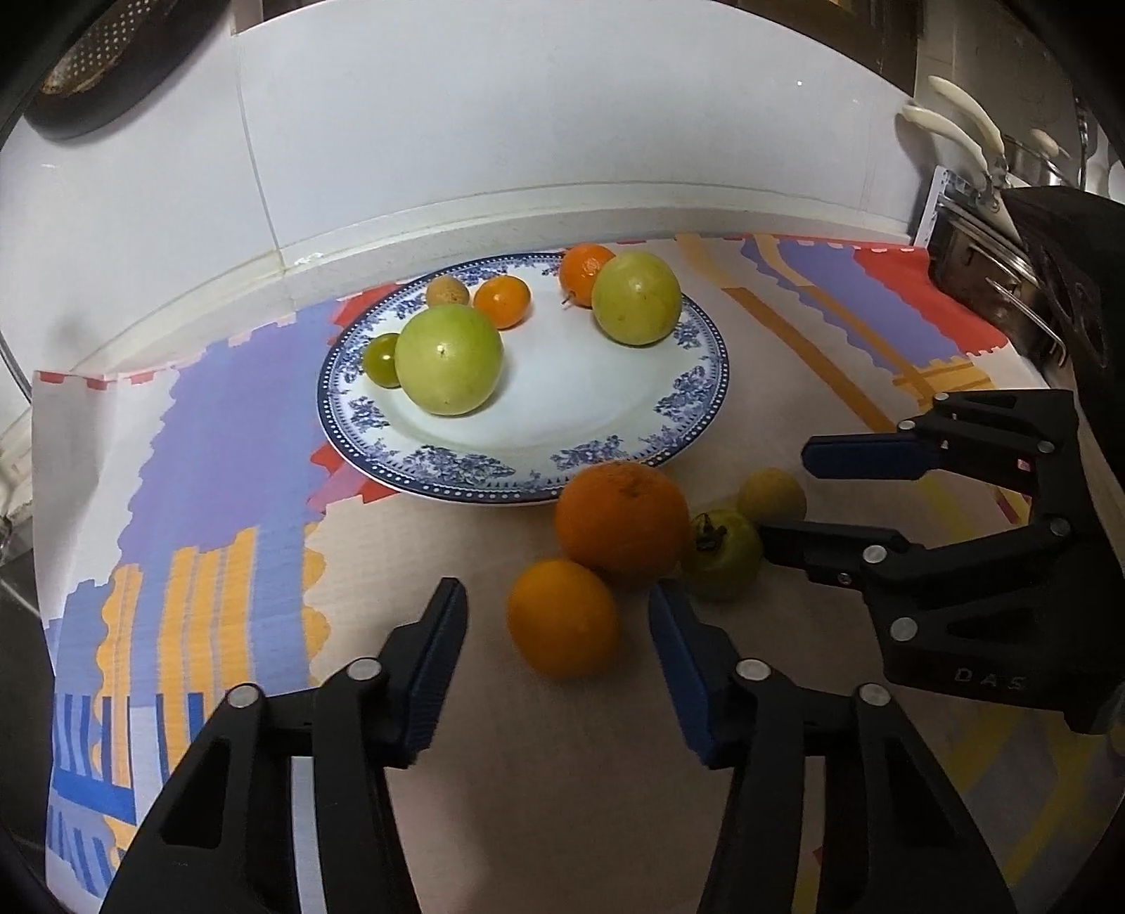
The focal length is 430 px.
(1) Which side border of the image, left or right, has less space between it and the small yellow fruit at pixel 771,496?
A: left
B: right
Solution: B
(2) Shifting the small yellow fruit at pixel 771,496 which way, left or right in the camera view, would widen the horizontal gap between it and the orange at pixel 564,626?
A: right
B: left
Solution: A
